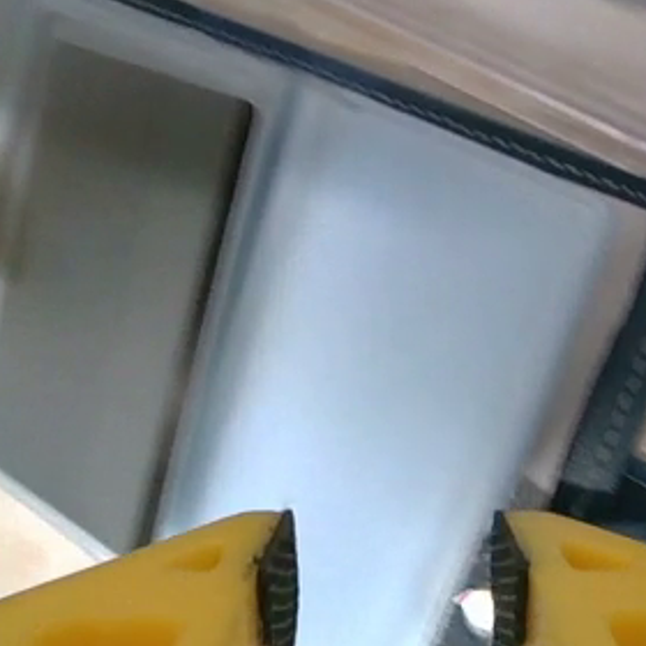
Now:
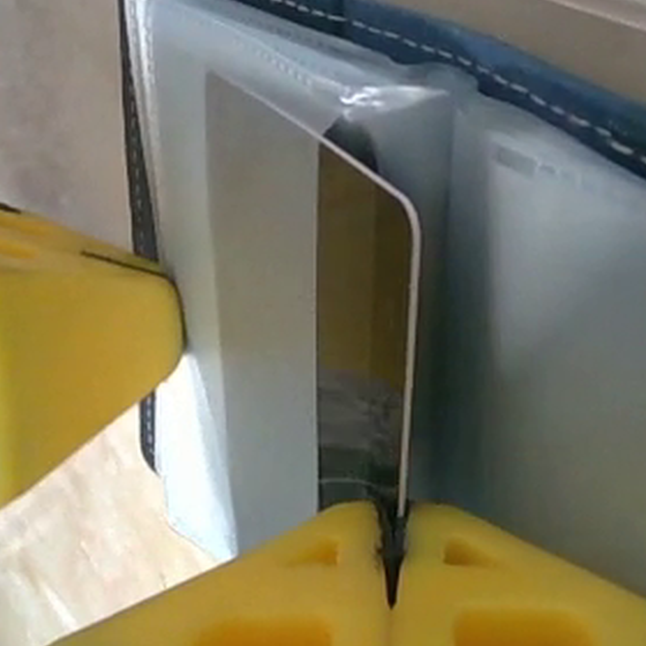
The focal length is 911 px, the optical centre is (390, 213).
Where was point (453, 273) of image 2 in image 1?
[265, 182]
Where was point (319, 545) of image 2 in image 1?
on the gripper
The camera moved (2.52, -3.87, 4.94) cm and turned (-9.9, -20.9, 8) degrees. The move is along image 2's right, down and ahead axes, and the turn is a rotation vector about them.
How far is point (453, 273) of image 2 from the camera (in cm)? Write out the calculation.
Same point in image 1: (265, 182)
Lens distortion: small
Corrected for the turn = (265, 182) rotated by (9.9, 20.9, -8) degrees = (588, 13)
Disparity in y = 13 - 273 = -260 px
Pixels from centre = 13 - 213 = -200 px
Depth = (focal length * move down - pixels from centre * move ahead) / disparity = (911 * (-3.87) - (-200) * 4.94) / (-260) = (-3525.57 - (-988)) / (-260) = -2537.57 / (-260) = 9.8 cm
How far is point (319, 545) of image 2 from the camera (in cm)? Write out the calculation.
Same point in image 1: it moves with the camera, so can't triangulate
Estimated depth ≈ 8.1 cm
